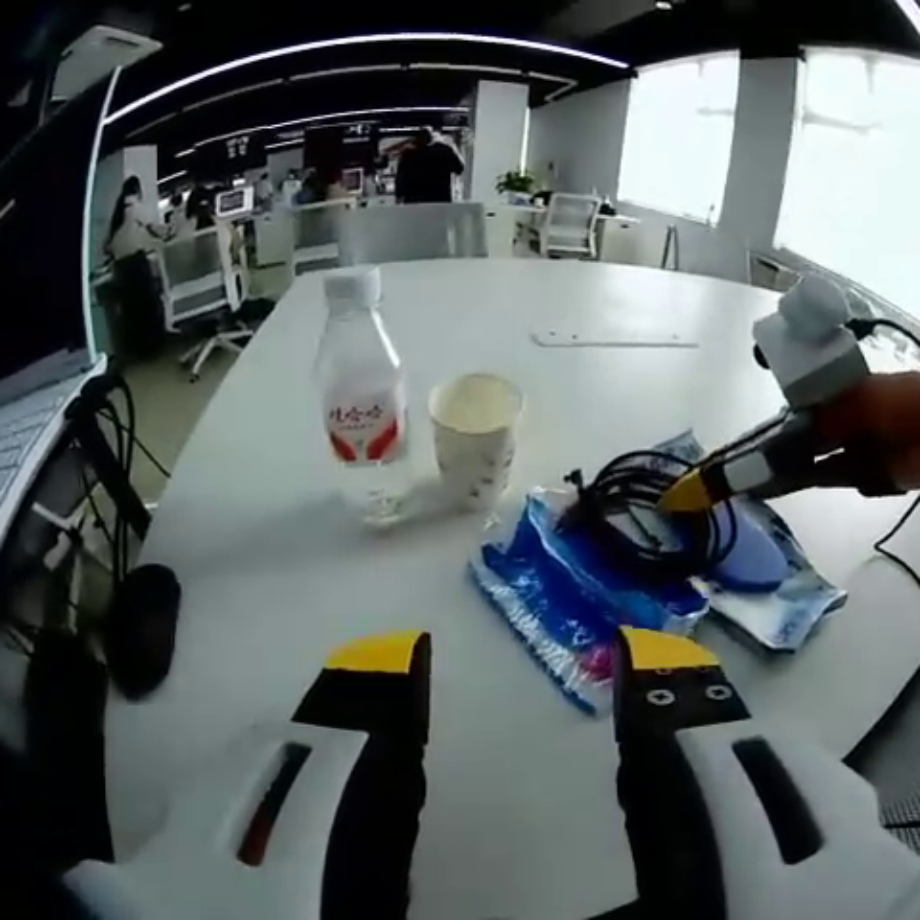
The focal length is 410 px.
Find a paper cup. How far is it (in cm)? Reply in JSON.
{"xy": [478, 407], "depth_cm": 30.6}
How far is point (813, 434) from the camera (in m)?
0.197
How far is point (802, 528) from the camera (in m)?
0.310
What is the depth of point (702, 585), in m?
0.251
